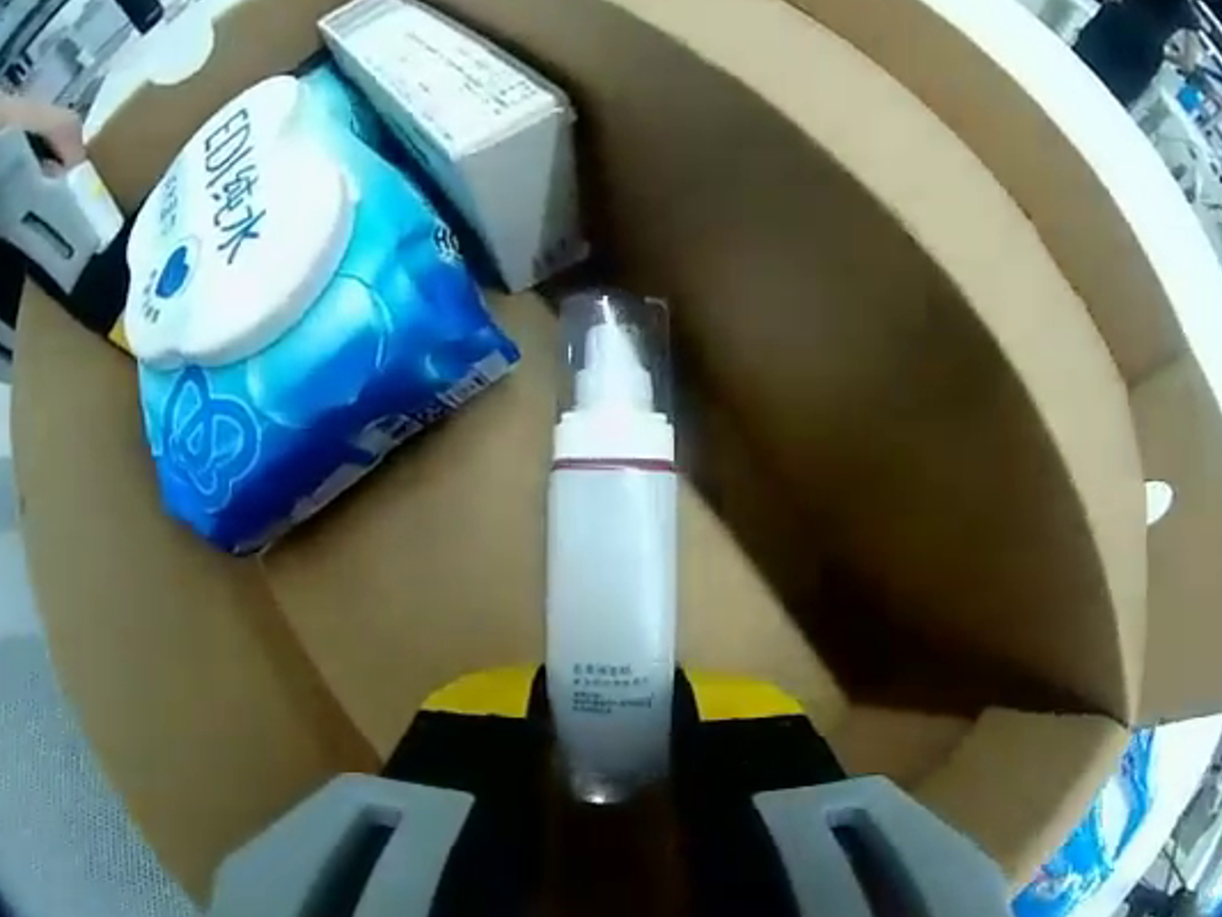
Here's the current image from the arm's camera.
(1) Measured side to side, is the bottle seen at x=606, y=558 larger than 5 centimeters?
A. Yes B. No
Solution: B
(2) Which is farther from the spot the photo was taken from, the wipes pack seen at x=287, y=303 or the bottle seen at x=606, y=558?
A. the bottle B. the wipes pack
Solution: A
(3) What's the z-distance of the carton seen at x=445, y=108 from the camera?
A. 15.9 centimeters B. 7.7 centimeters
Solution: B
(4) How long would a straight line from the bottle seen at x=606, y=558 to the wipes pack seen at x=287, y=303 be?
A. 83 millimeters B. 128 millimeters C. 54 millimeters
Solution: A
